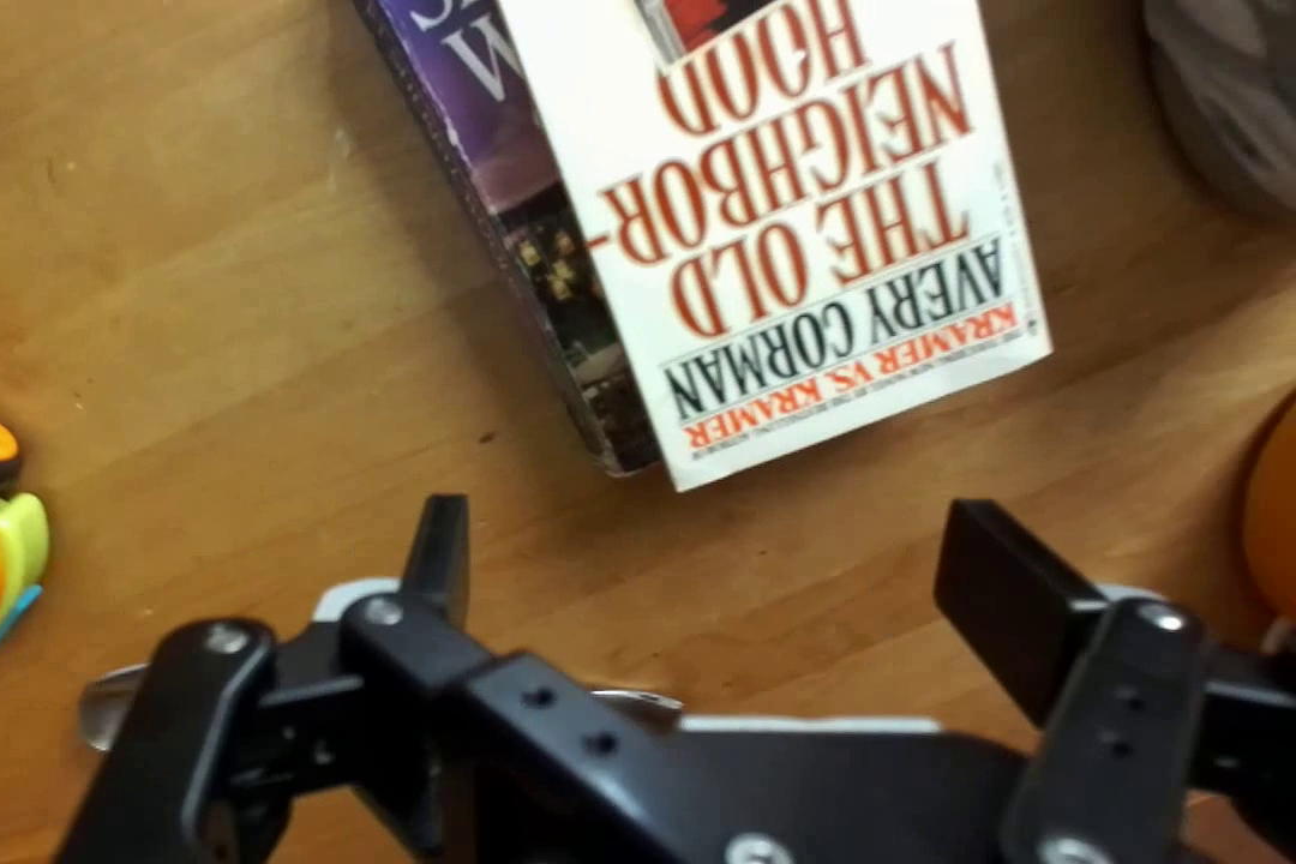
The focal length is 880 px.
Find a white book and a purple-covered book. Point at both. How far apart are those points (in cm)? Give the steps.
White book: at (781, 142), depth ≈ 21.5 cm
Purple-covered book: at (445, 46), depth ≈ 22.2 cm
Gap in the image plane ≈ 8.7 cm
Depth gap = 22.2 - 21.5 = 0.7 cm
Distance = √(gap in the image plane² + depth gap²) = √(8.7² + 0.7²) = 8.7 cm
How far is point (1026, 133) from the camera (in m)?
0.261
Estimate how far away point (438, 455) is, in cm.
28.7
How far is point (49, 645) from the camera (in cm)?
30.8
